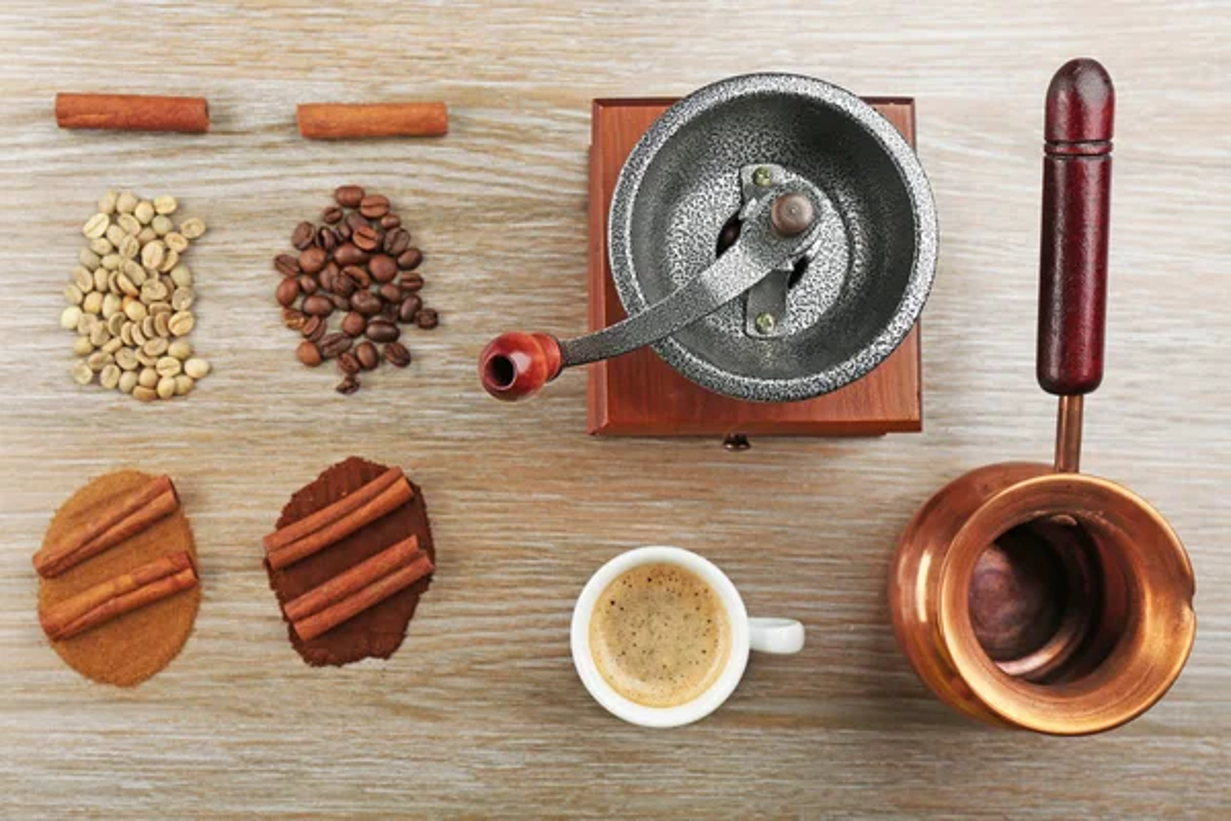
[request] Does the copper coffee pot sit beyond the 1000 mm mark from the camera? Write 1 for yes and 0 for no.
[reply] 0
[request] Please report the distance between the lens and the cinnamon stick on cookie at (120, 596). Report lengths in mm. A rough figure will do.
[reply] 740 mm
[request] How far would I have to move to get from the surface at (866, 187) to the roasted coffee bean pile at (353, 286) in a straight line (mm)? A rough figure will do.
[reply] 202 mm
